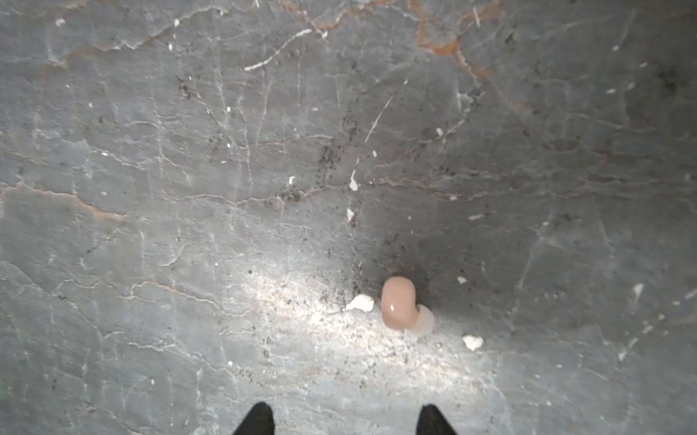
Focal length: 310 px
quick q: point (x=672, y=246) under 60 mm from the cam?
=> Nope.
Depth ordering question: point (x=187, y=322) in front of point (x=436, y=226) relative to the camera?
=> Nope.
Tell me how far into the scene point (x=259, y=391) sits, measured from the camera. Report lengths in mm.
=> 158
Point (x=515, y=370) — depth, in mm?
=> 133
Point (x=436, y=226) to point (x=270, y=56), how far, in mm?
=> 98
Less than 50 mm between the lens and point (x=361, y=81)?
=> Nope.
